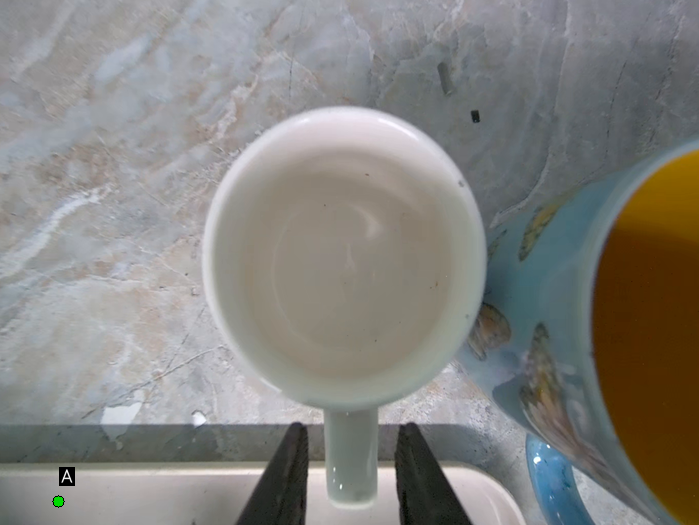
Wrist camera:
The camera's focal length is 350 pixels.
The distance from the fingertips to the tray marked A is 16.7 cm.
